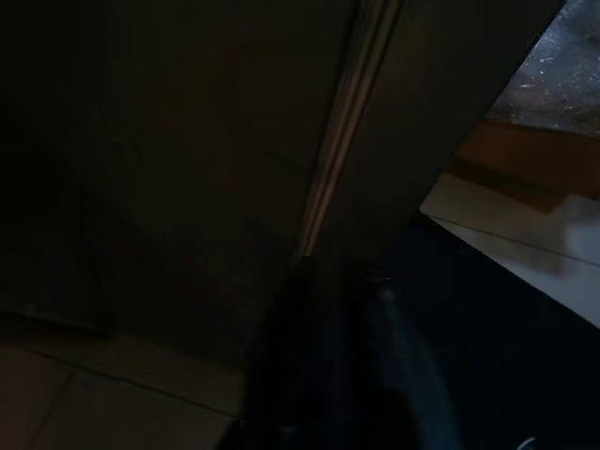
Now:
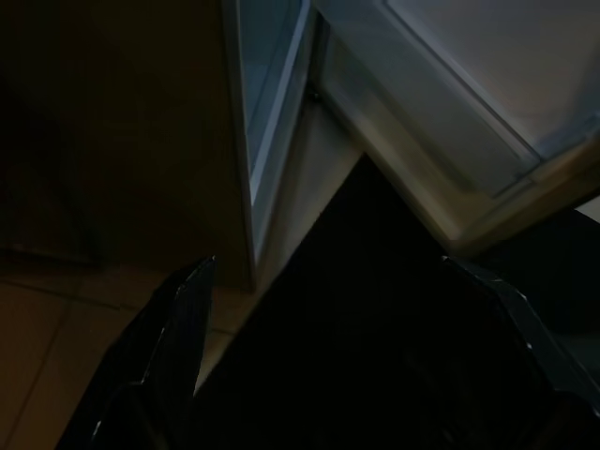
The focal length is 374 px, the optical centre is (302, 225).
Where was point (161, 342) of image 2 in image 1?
on the gripper
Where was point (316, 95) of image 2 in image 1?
hidden
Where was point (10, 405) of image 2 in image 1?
out of view
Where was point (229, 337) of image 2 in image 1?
[234, 418]
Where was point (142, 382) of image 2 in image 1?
on the gripper
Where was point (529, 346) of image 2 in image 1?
on the gripper
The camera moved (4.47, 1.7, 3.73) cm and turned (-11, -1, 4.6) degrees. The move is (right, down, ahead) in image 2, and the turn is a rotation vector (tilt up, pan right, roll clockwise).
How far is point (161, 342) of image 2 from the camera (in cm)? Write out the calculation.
Same point in image 1: it moves with the camera, so can't triangulate
Depth by eye ≈ 7.0 cm
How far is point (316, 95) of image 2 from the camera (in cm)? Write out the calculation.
Same point in image 1: hidden, so can't triangulate
Depth by eye ≈ 85.2 cm
